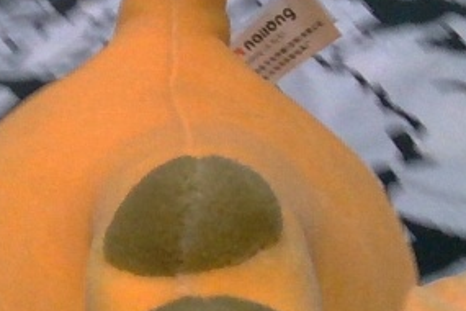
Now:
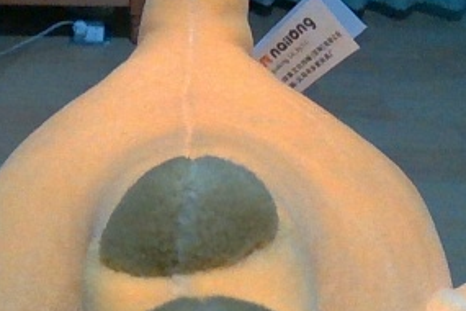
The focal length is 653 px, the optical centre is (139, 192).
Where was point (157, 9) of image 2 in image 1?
moved
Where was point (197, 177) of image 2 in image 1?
moved
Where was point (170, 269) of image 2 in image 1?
moved
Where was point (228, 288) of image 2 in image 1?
moved
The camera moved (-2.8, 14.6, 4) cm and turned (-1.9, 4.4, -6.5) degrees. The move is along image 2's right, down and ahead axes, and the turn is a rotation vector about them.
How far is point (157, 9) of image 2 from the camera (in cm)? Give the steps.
Match in image 1: it moved, so can't triangulate
Estimated depth ~ 17.4 cm
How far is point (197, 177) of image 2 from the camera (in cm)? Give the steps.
Match in image 1: it moved, so can't triangulate
Estimated depth ~ 7.5 cm
